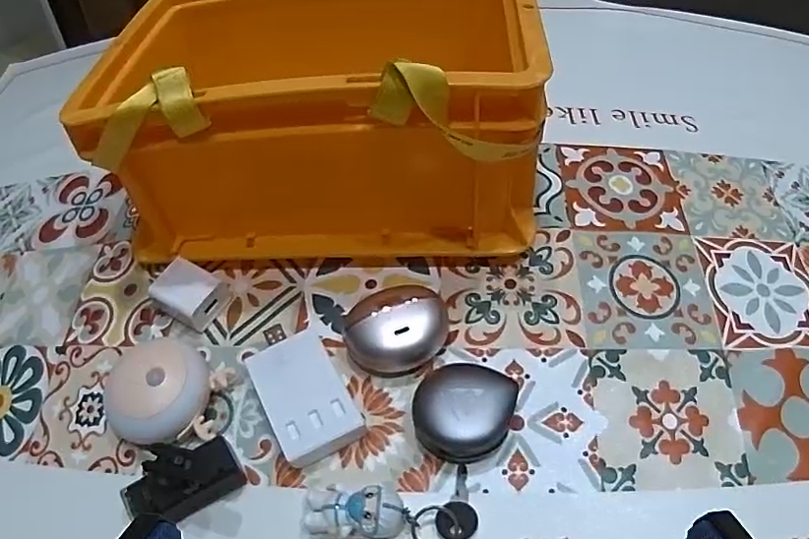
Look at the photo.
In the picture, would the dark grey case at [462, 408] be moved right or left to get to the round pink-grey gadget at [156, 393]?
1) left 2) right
1
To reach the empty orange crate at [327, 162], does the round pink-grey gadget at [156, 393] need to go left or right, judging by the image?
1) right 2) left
1
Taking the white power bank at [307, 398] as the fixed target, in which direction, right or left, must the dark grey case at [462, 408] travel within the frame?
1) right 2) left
2
